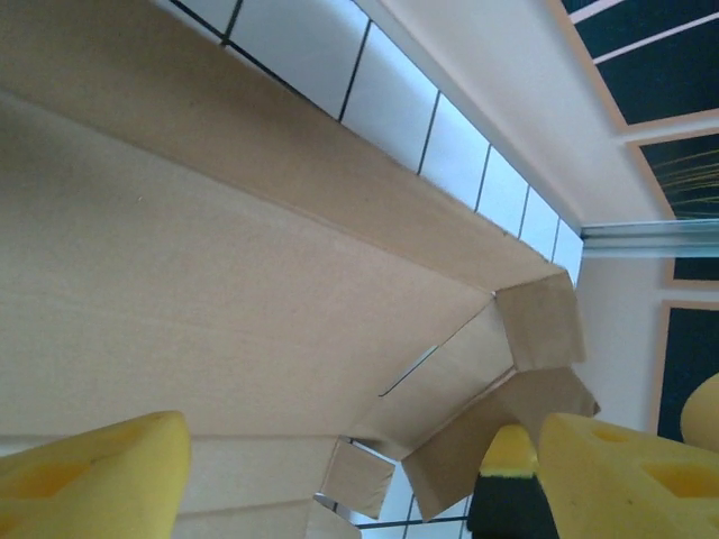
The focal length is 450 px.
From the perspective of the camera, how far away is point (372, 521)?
0.377 metres

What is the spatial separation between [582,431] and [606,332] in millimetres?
698

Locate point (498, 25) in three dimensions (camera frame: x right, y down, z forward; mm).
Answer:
(122, -214, 382)

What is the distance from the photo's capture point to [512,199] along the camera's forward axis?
529mm

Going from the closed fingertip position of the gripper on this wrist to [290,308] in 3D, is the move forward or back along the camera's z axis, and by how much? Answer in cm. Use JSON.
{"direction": "forward", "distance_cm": 12.4}

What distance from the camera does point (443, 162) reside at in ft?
1.421

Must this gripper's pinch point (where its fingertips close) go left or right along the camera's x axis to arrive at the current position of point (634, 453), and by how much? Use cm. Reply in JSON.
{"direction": "right", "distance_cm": 4.4}

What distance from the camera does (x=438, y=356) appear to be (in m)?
0.292

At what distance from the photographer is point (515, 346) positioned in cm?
27.8

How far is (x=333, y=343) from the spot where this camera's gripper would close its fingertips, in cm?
15.6

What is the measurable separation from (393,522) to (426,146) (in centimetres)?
34.5

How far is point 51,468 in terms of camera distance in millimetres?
71

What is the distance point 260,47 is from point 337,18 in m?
0.080

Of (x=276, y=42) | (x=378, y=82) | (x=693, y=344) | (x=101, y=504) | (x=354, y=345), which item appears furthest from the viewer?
(x=693, y=344)

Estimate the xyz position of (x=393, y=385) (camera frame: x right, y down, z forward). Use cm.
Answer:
(2.5, 7.8, 30.5)

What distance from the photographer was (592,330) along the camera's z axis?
2.291 ft

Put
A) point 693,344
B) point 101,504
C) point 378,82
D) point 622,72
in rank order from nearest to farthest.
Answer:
point 101,504 → point 378,82 → point 622,72 → point 693,344

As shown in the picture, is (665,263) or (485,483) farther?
(665,263)

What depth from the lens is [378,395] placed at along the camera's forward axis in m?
0.308

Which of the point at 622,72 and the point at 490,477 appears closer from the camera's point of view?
the point at 490,477

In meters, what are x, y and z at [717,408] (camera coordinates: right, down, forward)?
(0.466, 0.176, 0.570)

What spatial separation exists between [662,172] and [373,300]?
19.13 inches

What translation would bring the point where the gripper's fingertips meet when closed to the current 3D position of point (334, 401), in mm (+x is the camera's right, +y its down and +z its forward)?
(-17, 51, 199)

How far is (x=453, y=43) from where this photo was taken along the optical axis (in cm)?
41.0

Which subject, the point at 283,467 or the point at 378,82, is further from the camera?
the point at 378,82

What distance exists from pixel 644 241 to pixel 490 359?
530 millimetres

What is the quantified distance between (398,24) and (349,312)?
282mm
